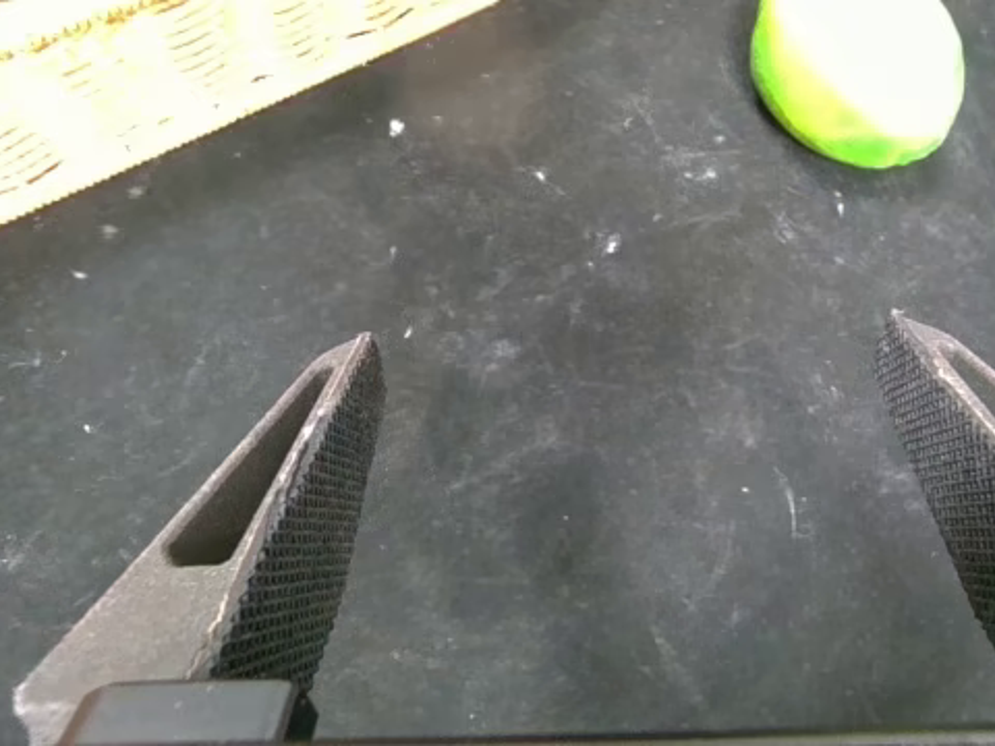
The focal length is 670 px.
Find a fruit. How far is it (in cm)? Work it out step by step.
Location: (859, 77)
Endpoints: (753, 84), (964, 84)
Size in the image = 964 − 753 = 211 px
True size ≈ 7.5 cm
Distance from the camera = focal length × true size / size in the image = 670 × 7.5 / 211 = 23.8 cm
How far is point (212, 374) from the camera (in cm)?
21.9
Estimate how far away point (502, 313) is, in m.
0.240
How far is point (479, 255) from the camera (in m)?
0.243
